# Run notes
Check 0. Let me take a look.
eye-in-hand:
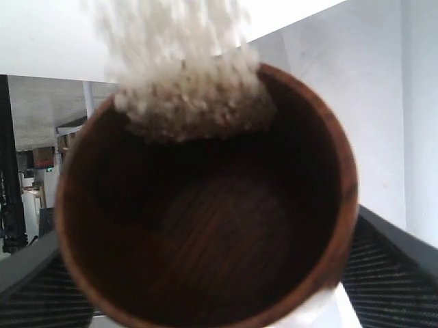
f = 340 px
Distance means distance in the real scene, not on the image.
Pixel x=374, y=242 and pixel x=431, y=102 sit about 43.8 cm from each other.
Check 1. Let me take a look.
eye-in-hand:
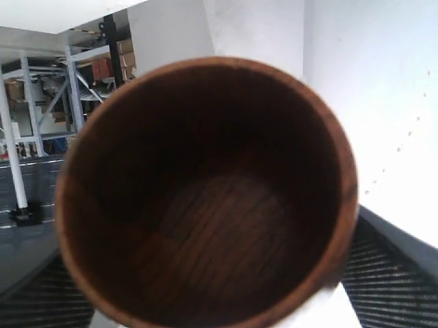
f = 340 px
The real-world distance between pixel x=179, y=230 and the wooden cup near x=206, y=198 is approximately 1.5 cm.
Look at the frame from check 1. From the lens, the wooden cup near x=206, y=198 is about 12.5 cm away.
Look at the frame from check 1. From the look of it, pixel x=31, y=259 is 8.2 cm from the camera.
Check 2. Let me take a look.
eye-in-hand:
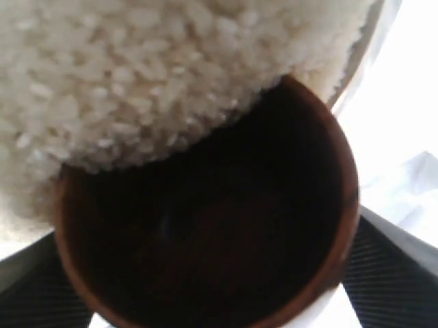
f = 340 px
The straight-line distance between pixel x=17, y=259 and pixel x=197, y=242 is 5.9 cm.
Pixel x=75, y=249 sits 8.6 cm from the camera.
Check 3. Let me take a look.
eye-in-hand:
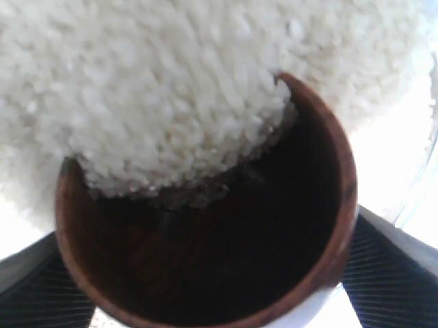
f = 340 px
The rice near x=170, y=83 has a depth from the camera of 9.6 cm.
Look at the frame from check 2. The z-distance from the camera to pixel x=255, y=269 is 11.9 cm.
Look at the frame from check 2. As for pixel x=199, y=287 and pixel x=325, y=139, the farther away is pixel x=199, y=287.
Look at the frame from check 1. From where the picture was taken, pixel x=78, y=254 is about 8.6 cm away.
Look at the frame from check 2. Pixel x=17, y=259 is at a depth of 8.1 cm.
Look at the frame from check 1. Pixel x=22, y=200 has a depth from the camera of 78.5 cm.
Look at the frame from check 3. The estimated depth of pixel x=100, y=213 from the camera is 10.4 cm.
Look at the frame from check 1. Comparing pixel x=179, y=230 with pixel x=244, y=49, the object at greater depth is pixel x=244, y=49.
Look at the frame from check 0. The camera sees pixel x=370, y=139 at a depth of 50.4 cm.
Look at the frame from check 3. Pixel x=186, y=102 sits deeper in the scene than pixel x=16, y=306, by 2.5 cm.
